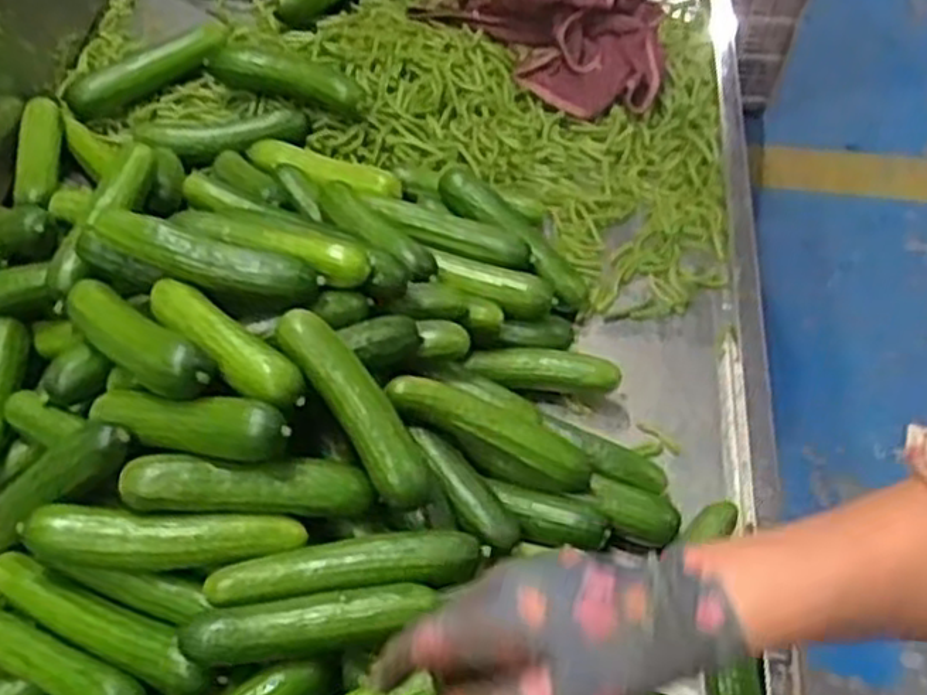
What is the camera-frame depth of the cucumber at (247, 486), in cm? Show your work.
Edge pixels: (117, 481), (375, 493)
Physical size across the line of sight ≈ 14.1 cm
Size in the image = √((375 - 117)² + (493 - 481)²) = 258 px
Focal length ≈ 940 px
Distance from the camera = focal length · physical size / size in the image = 940 · 14.1 / 258 = 51.4 cm
